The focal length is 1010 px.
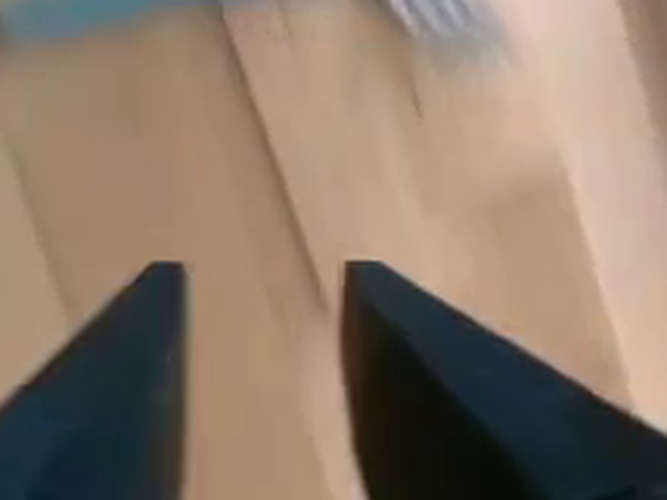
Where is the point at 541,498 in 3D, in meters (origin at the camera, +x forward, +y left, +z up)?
(0.068, -0.013, -0.015)

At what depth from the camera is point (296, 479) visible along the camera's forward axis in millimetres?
230

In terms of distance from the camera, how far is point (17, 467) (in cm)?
6.3

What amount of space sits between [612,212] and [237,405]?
0.366 ft

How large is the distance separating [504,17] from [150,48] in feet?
0.300

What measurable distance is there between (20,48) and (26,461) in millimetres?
144

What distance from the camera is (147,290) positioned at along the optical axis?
0.098 meters

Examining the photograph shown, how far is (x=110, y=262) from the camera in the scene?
0.670 feet

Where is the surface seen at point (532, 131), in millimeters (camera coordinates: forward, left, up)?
(255, -48, 29)

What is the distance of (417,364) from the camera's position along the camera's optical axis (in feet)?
0.282

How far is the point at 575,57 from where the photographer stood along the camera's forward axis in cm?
26.1

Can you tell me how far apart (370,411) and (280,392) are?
0.129 metres

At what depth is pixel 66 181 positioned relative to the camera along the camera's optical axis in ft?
0.651

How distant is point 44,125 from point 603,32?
5.78 inches

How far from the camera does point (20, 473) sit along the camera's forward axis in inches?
2.47

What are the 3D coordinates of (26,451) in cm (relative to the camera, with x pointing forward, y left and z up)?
(6.6, 2.0, -1.3)

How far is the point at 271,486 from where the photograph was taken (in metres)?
0.227

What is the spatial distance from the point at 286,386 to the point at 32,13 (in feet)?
0.318
